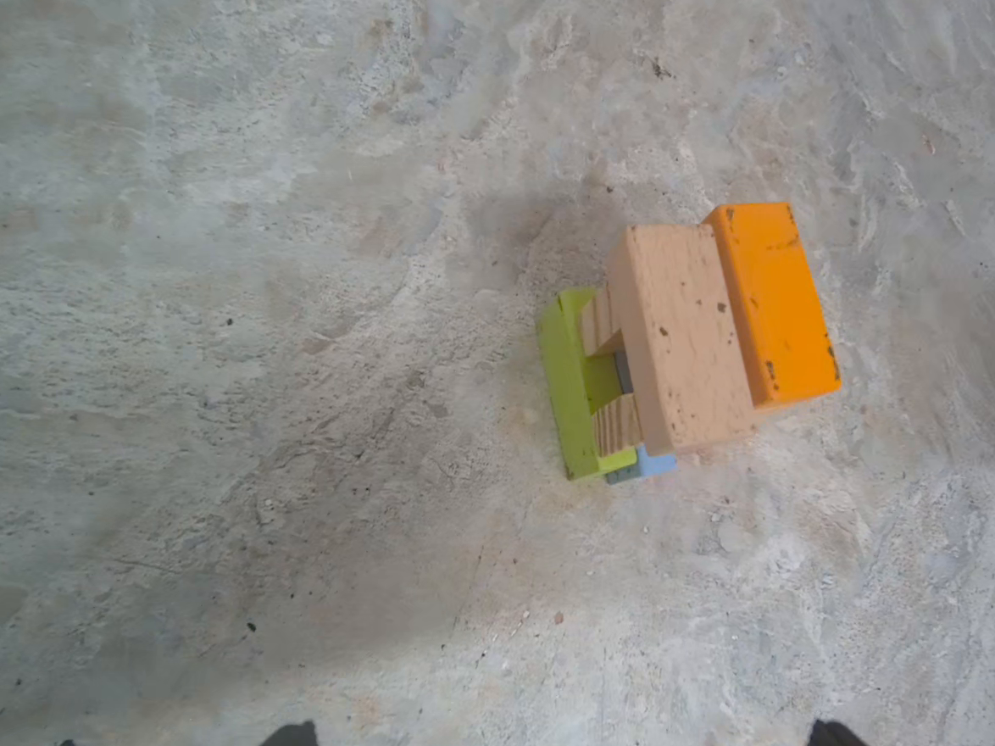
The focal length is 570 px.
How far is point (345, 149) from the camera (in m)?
0.21
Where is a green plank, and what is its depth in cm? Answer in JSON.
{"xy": [566, 386], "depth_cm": 20.6}
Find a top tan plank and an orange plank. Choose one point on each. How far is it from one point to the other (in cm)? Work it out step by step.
Top tan plank: pixel (685, 336), depth ≈ 15.7 cm
Orange plank: pixel (774, 297), depth ≈ 17.1 cm
Difference across the image ≈ 3.3 cm
Depth difference = 17.1 - 15.7 = 1.4 cm
Distance = √(difference across the image² + depth difference²) = √(3.3² + 1.4²) = 3.6 cm
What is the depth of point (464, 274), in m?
0.22
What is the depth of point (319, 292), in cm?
19.9
